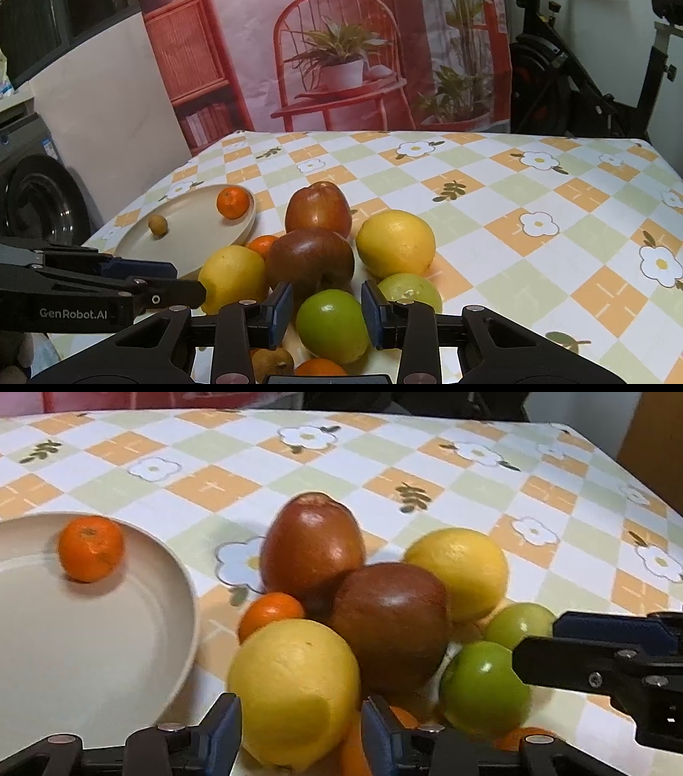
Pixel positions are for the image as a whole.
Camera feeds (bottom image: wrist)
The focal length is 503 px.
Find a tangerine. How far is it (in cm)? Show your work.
Location: (92, 549)
Edge pixels: (91, 514), (91, 584)
Size in pixels = 584 - 514 = 70 px
Real size ~ 4.0 cm
Depth = focal length * real size / size in pixels = 503 * 4.0 / 70 = 28.7 cm
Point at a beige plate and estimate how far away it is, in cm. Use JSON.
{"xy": [29, 671], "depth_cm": 22.7}
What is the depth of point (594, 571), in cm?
35.3
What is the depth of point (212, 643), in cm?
26.4
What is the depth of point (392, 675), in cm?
22.0
